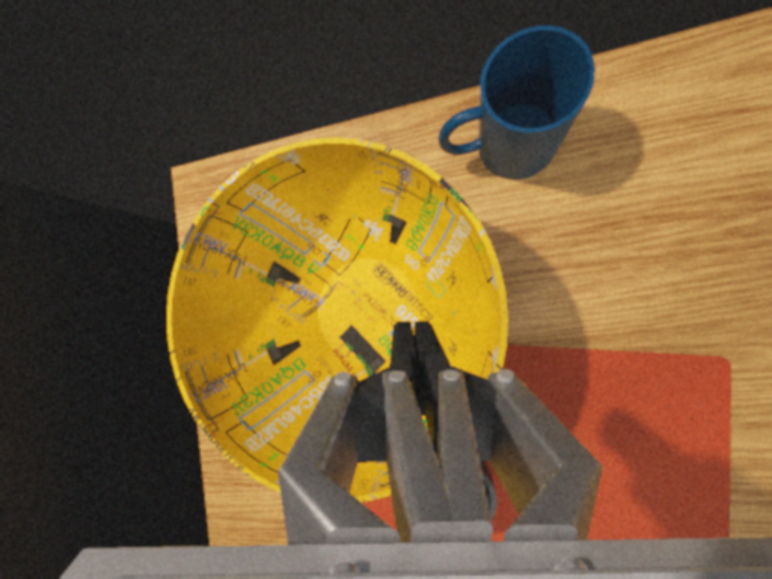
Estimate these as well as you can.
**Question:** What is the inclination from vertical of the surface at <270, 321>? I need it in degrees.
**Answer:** approx. 39 deg

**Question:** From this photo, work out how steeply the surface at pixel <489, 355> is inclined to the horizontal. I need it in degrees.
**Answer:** approx. 79 deg

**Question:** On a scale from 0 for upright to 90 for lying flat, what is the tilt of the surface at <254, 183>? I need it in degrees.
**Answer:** approx. 7 deg

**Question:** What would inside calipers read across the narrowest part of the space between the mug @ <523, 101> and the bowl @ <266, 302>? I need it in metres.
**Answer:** approx. 0.05 m

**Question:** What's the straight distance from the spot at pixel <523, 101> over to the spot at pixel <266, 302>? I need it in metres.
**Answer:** approx. 0.32 m

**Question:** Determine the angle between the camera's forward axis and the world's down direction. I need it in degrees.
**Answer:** approx. 14 deg

